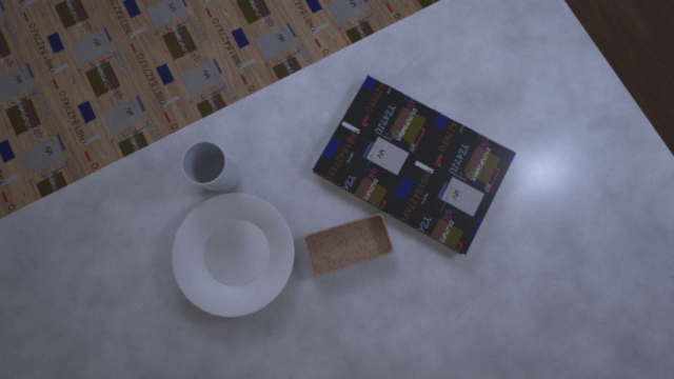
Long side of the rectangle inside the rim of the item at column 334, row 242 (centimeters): 9.5
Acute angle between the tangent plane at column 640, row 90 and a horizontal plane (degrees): 90
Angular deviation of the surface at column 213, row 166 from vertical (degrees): 90
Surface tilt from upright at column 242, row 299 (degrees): 64
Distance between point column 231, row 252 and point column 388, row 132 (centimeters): 24.2
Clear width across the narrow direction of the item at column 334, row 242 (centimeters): 4.6
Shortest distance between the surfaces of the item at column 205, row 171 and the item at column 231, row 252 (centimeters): 0.7
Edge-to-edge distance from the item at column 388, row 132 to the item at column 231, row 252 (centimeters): 6.4
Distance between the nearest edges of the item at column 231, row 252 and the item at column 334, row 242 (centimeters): 1.2
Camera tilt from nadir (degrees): 9
